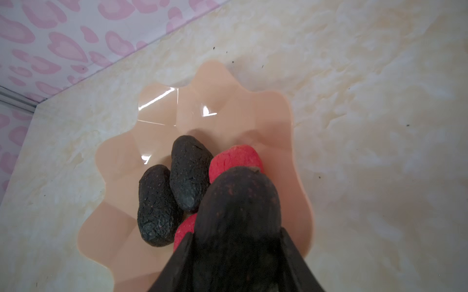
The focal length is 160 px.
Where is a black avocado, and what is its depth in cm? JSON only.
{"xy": [160, 220], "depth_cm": 16.7}
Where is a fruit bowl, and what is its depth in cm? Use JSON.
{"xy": [210, 110], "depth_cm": 21.5}
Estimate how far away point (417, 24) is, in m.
0.184
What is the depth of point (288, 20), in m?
0.250
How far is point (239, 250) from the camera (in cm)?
6.5
